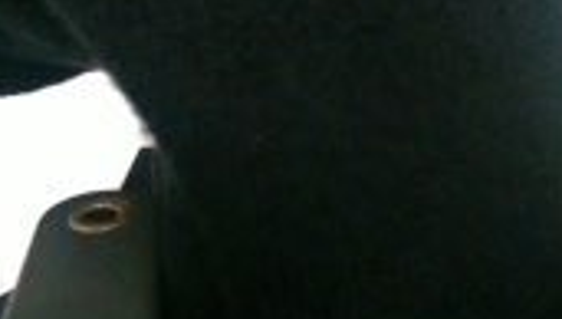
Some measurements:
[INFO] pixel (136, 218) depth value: 8.3 cm
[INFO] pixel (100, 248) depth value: 7.8 cm
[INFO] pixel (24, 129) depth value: 22.5 cm
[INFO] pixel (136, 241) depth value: 7.8 cm
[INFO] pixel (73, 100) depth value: 22.9 cm
